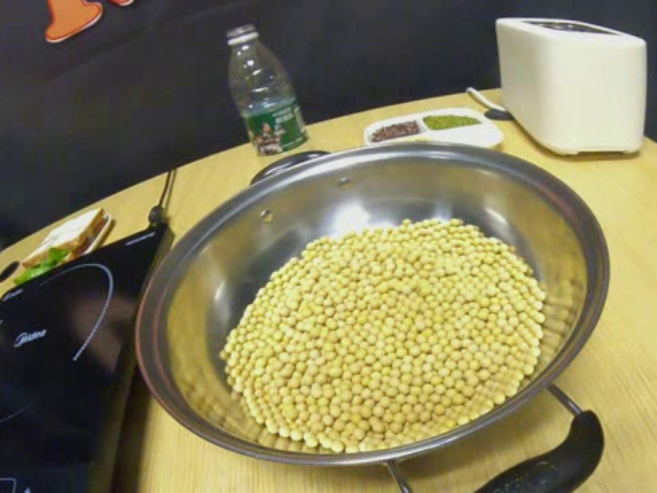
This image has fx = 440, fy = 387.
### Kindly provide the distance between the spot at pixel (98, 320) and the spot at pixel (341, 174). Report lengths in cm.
I'd say 22.2 centimetres.

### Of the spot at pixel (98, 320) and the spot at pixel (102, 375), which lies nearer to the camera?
the spot at pixel (102, 375)

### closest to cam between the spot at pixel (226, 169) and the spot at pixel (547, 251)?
The spot at pixel (547, 251) is in front.

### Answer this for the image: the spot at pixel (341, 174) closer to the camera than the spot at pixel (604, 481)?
no

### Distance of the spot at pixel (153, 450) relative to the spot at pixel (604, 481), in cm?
They're about 25.9 centimetres apart.

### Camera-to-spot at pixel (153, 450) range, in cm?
Its depth is about 22.6 centimetres.

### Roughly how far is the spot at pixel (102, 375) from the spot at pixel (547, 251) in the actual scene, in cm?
They're about 28.7 centimetres apart.

